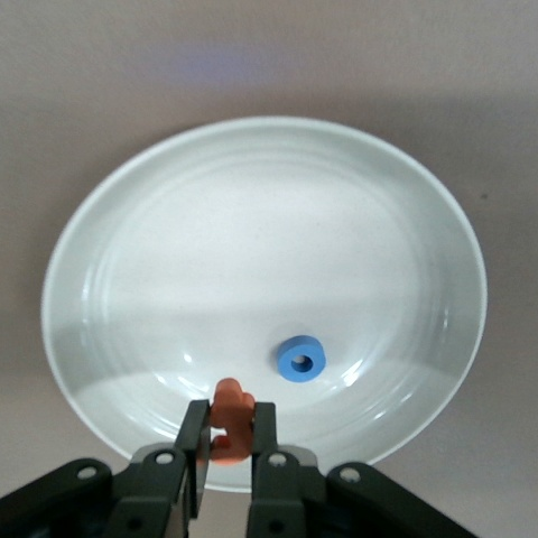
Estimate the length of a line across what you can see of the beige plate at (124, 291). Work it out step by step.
Physical size ≈ 18.9 cm
Edge pixels: (46, 275), (487, 308)
Size in pixels = √((487 − 46)² + (308 − 275)²) = 442 px
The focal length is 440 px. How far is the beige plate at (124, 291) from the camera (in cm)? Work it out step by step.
Depth = focal length × physical size / size in pixels = 440 × 18.9 / 442 = 18.8 cm
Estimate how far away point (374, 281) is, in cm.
21.1
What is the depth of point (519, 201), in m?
0.202
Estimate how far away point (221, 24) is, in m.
0.162
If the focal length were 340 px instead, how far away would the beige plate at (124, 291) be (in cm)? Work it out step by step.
Depth = focal length × physical size / size in pixels = 340 × 18.9 / 442 = 14.5 cm
